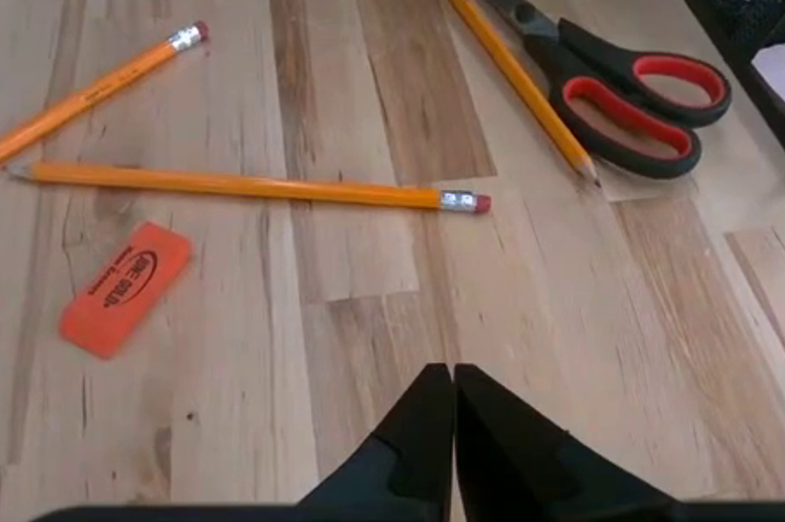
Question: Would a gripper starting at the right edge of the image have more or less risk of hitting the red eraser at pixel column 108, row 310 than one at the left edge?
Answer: less

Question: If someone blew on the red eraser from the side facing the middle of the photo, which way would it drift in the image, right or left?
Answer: left

